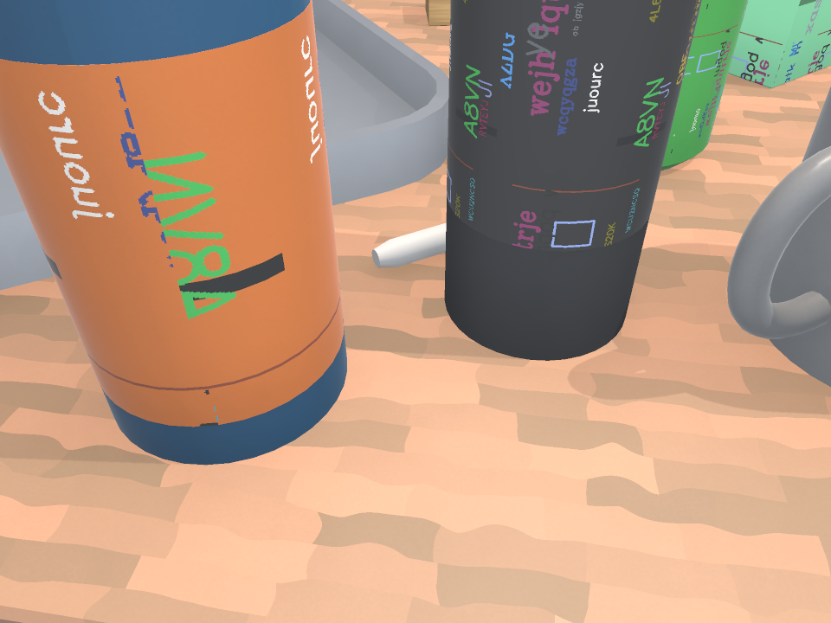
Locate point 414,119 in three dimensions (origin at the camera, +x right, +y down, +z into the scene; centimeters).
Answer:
(-0.1, -7.7, 28.0)

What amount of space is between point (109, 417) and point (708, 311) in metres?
0.19

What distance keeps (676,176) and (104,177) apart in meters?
0.24

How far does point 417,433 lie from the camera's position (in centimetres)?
18.8

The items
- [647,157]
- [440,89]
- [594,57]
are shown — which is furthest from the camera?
[440,89]

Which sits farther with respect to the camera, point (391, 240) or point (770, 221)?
point (391, 240)

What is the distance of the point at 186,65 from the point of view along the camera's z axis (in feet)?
0.39

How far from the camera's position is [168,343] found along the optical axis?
15.3cm

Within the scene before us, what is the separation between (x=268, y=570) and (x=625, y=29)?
143 mm

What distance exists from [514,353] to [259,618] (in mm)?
103

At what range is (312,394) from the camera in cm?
18.4

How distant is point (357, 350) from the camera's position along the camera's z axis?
0.703ft

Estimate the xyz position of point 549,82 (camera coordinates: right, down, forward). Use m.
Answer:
(0.030, -0.052, 0.157)

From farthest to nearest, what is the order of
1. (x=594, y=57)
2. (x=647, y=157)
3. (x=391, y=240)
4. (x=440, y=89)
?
(x=440, y=89) > (x=391, y=240) > (x=647, y=157) > (x=594, y=57)

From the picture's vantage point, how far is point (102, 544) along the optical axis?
0.535ft

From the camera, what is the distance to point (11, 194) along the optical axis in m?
0.28

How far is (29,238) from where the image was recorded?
9.20 inches

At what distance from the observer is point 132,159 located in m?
0.12

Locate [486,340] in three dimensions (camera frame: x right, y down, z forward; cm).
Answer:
(2.2, 0.9, 21.3)

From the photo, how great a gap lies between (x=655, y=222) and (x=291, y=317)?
16.5cm

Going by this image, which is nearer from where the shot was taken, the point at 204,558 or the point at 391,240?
the point at 204,558

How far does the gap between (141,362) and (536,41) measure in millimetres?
114
